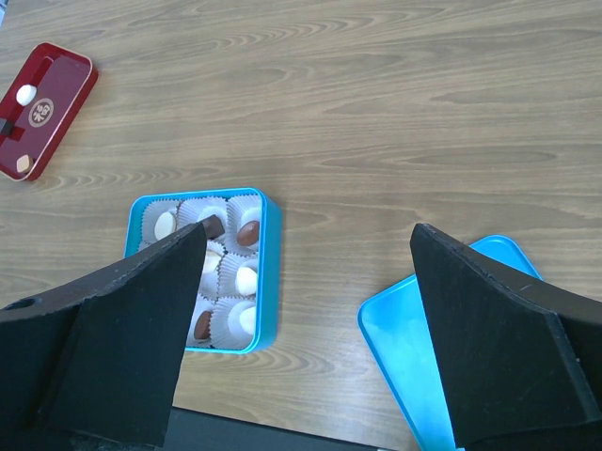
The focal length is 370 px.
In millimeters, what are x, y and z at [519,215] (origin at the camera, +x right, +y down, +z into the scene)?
(229, -14, 390)

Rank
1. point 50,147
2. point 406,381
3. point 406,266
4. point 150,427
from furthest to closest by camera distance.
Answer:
point 50,147 > point 406,266 > point 406,381 > point 150,427

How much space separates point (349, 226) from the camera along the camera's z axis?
1.442 feet

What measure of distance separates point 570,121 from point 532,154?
53mm

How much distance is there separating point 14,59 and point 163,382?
0.872 meters

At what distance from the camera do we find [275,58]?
1.734 feet

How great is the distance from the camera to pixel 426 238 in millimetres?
131

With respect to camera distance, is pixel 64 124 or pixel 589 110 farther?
pixel 64 124

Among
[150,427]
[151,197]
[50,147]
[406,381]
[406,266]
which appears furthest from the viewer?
[50,147]

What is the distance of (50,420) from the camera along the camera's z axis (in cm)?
6.8

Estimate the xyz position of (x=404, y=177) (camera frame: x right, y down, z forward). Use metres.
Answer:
(0.118, -0.060, 0.434)

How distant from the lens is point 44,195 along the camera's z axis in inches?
23.42

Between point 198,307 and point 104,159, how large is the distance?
0.305 metres

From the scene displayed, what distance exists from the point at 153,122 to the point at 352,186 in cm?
33.3

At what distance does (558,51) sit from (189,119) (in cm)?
48.3

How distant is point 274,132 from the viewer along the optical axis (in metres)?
0.499

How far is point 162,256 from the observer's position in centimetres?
10.8

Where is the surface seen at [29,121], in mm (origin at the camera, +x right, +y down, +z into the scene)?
(-491, -190, 647)

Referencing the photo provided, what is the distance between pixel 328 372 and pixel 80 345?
370 millimetres

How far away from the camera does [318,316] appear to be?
426 mm

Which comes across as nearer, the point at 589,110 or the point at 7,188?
the point at 589,110

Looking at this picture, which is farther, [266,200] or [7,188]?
[7,188]

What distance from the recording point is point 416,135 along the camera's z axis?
1.450ft
